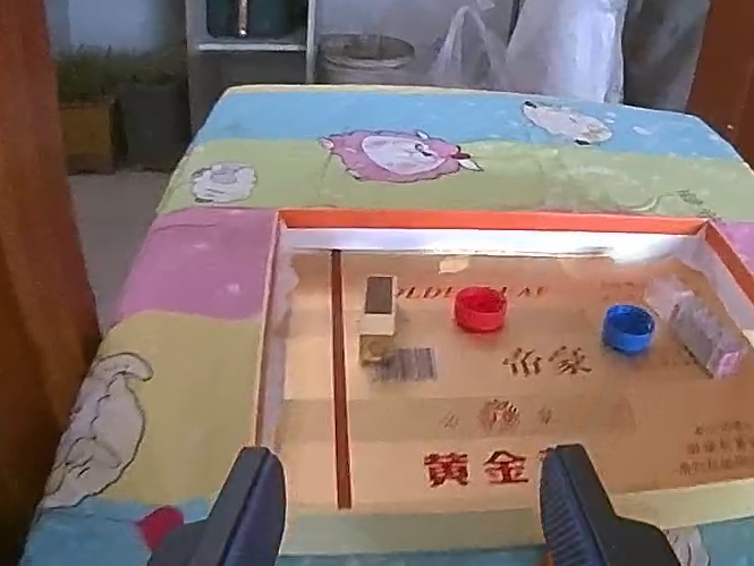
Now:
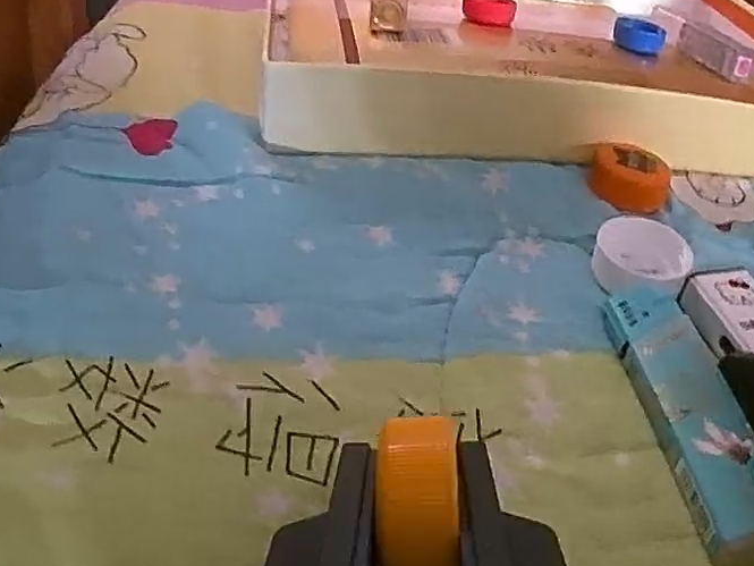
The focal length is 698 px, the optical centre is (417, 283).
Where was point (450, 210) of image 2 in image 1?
out of view
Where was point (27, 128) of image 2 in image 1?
[53, 509]
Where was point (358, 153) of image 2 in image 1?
[339, 556]
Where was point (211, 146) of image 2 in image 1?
hidden
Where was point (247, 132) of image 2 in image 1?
hidden
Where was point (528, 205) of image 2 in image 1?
out of view
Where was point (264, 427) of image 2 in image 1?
out of view
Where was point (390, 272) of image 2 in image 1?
out of view
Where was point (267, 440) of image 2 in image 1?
out of view
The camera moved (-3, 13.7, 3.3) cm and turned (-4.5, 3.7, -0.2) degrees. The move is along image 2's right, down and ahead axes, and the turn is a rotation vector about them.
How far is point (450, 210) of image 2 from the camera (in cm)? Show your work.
Same point in image 1: out of view, so can't triangulate
Estimated depth ≈ 22.2 cm
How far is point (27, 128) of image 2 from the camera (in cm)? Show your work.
Same point in image 1: (53, 509)
Lens distortion: too large to triangulate
Estimated depth ≈ 23.0 cm
